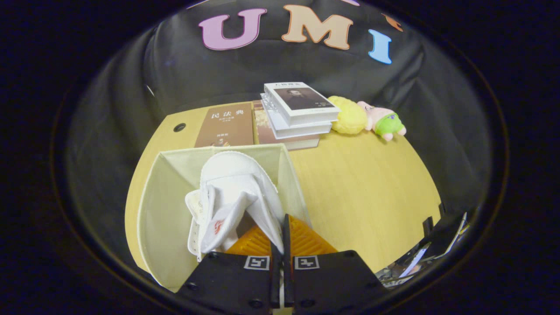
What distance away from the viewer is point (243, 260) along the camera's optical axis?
60mm

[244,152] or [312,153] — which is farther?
[312,153]

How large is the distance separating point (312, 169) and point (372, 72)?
0.79 m

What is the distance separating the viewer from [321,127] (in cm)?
38.8

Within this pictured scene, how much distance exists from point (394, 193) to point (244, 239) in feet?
1.45

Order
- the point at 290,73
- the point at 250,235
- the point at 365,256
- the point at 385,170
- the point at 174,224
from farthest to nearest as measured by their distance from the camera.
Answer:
the point at 290,73 > the point at 385,170 > the point at 365,256 > the point at 174,224 > the point at 250,235

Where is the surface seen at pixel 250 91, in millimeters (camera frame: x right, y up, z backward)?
(-169, 439, -664)

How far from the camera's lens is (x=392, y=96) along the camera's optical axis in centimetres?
66.3

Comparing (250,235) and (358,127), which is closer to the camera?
(250,235)

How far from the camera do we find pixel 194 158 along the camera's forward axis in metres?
0.18

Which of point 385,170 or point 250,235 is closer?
point 250,235

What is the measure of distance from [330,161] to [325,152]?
3.7 centimetres

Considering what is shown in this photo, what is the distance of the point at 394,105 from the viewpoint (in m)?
0.72

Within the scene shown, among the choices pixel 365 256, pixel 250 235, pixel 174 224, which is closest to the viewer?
pixel 250 235

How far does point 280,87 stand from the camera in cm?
46.8

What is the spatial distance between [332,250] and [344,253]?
1.3 cm

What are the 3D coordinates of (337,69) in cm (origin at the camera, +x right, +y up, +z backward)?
(29.3, 57.5, -56.3)

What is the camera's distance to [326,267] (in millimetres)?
53

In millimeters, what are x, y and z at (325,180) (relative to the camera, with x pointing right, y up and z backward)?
(110, -50, -355)

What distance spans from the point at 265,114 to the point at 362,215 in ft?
1.45

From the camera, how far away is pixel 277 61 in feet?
1.73

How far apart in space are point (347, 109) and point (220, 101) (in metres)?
0.65

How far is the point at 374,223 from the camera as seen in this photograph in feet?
0.91
